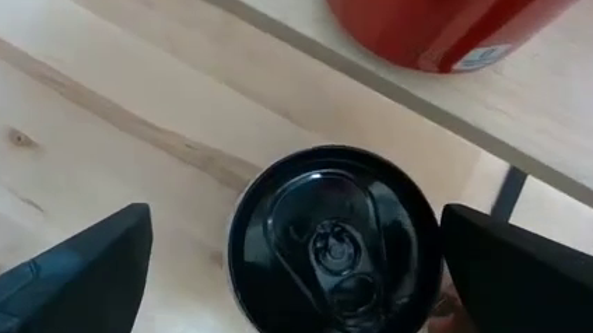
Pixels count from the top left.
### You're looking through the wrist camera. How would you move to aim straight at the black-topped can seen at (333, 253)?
Right: 7 mm, down: 8 mm

